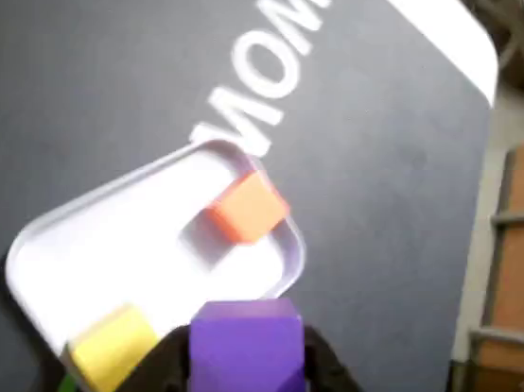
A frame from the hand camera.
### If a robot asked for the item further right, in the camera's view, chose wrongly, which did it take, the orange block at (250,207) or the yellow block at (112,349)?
The yellow block.

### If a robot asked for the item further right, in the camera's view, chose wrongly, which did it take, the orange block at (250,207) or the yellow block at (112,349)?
The yellow block.

